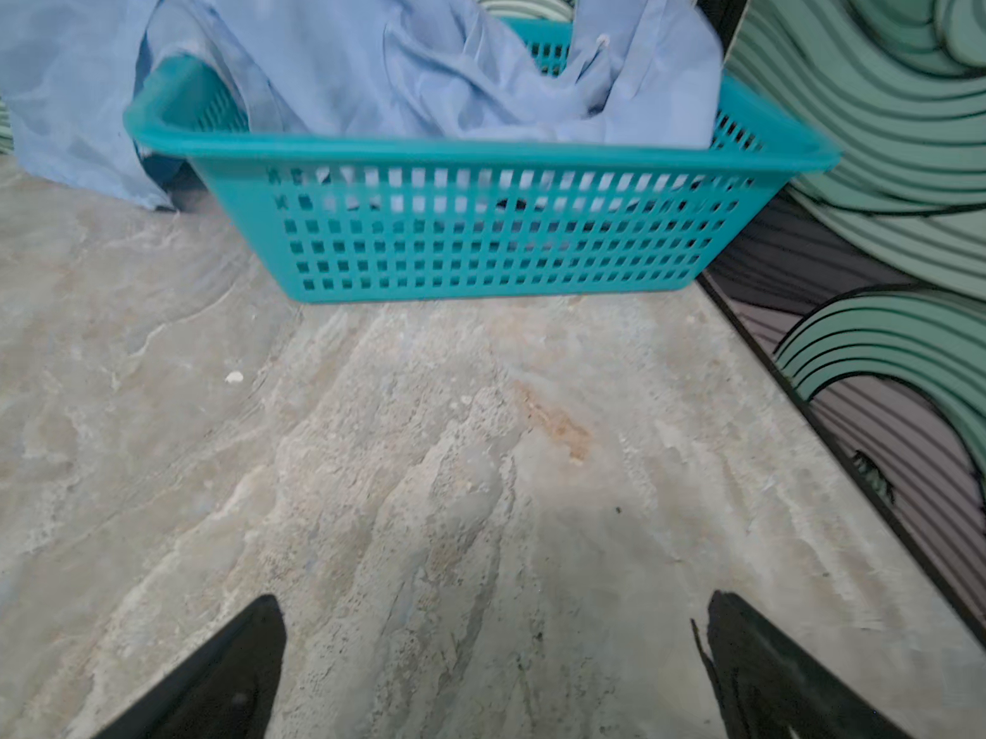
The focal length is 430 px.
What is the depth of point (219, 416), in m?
0.210
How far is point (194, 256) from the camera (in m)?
0.284
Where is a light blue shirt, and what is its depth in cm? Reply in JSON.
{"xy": [395, 66], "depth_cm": 30.1}
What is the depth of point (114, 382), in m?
0.215
